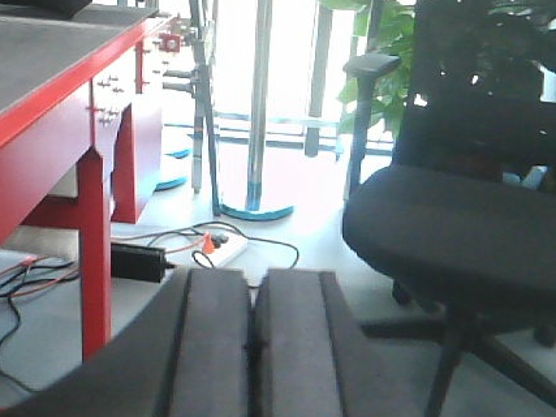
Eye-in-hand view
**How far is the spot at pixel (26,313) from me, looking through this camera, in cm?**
Estimated at 159.7cm.

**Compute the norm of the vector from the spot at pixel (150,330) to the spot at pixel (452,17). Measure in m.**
I'd say 1.474m.

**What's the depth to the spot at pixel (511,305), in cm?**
Maybe 109.4cm.

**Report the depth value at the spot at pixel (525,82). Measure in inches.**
Close to 56.8in.

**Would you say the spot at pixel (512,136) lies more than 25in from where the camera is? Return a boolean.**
true

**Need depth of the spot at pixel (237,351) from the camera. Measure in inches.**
Somewhere near 3.6in.

